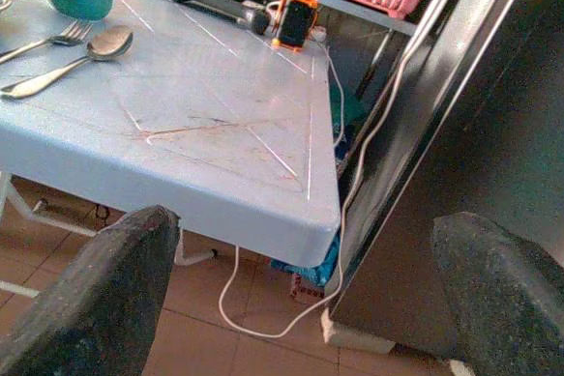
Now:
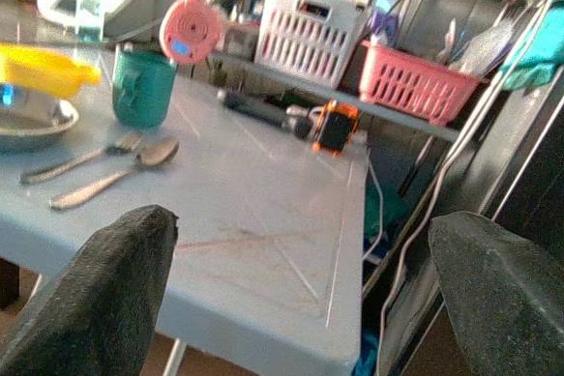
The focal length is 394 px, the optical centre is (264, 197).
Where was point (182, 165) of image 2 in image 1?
[138, 57]
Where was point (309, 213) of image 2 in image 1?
[277, 103]
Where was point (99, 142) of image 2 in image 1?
[39, 32]
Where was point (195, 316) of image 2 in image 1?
[179, 197]
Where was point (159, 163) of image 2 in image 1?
[113, 54]
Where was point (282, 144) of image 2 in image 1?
[240, 39]
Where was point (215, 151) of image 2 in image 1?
[171, 44]
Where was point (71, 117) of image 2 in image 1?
[0, 2]
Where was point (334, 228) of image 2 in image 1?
[303, 117]
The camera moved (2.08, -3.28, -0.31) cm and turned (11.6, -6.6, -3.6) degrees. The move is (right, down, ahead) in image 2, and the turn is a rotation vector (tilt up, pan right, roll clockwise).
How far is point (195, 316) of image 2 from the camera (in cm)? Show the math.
Same point in image 1: (179, 197)
Lens distortion: small
Corrected for the turn = (179, 197) rotated by (-11.6, 6.6, 3.6) degrees = (222, 273)
Shift in y = 273 - 316 = -43 px
Pixels from centre = 273 - 197 = 76 px
Depth = (focal length × move down - pixels from centre × move ahead) / shift = (394 × (-3.28) - 76 × (-0.31)) / (-43) = (-1292.32 - (-23.56)) / (-43) = -1268.76 / (-43) = 29.5 cm
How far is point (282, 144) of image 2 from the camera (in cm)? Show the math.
Same point in image 1: (240, 39)
Lens distortion: small
Corrected for the turn = (240, 39) rotated by (-11.6, 6.6, 3.6) degrees = (293, 126)
Shift in y = 126 - 144 = -18 px
Pixels from centre = 126 - 197 = -71 px
Depth = (focal length × move down - pixels from centre × move ahead) / shift = (394 × (-3.28) - (-71) × (-0.31)) / (-18) = (-1292.32 - 22.01) / (-18) = -1314.33 / (-18) = 73.0 cm
